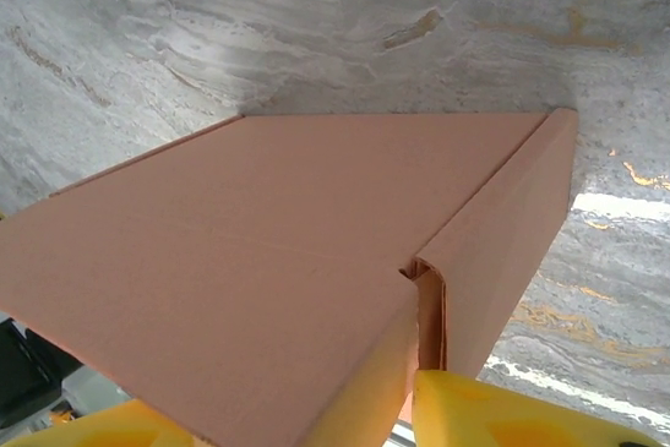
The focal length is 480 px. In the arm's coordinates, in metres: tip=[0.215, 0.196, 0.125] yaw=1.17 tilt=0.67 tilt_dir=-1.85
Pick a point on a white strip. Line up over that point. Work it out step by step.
White strip: at (600, 205)
Going straight down, the gripper lands at: (514, 185)
Error right in the image: about 0.028 m
Error up in the image: about 0.000 m
Image right, in the arm's axes = (cos(yaw), sin(yaw)) = (cos(1.17), sin(1.17)) = (0.390, 0.921)
Image up, in the arm's axes = (-sin(yaw), cos(yaw)) = (-0.921, 0.390)
Move = error right * image right + error up * image up = 0.028 * (0.390, 0.921) + 0.000 * (-0.921, 0.390) = (0.011, 0.026) m
Target = tip + move = (0.215, 0.196) + (0.011, 0.026) = (0.226, 0.222) m
Length of the move = sqrt(0.011^2 + 0.026^2) = 0.028 m
Already lined up (within 0.02 m)? 0.028 >= 0.02, so no
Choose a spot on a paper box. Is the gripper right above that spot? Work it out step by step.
Paper box: at (249, 272)
Going straight down, the gripper lands at: (514, 185)
Error right in the image: about -0.021 m
Error up in the image: about 0.017 m, after correcting for the viewing angle (in raw pixels, the point is below the landing spot)
Image right, in the arm's axes = (cos(yaw), sin(yaw)) = (cos(1.17), sin(1.17)) = (0.390, 0.921)
Image up, in the arm's axes = (-sin(yaw), cos(yaw)) = (-0.921, 0.390)
Move = error right * image right + error up * image up = -0.021 * (0.390, 0.921) + 0.017 * (-0.921, 0.390) = (-0.024, -0.013) m
Target = tip + move = (0.215, 0.196) + (-0.024, -0.013) = (0.191, 0.183) m
Length of the move = sqrt((-0.024)^2 + (-0.013)^2) = 0.027 m
Lined up (within 0.02 m)? 0.027 >= 0.02, so no
